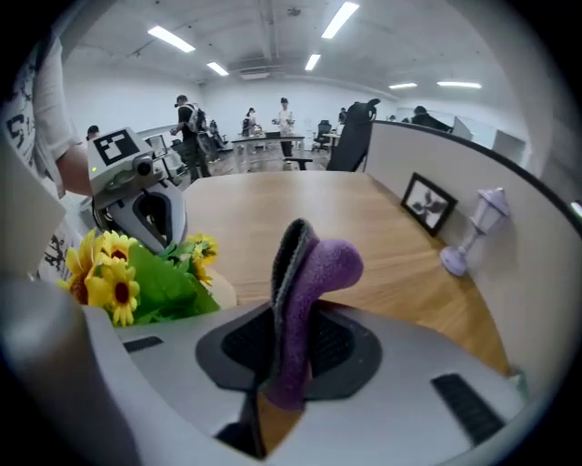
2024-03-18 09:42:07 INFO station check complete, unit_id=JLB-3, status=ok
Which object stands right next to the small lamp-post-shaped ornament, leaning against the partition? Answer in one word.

Frame

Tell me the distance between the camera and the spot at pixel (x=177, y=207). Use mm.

Roughly 145 mm.

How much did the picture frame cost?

Can't tell from the photo

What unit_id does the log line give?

JLB-3

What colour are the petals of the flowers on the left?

Yellow

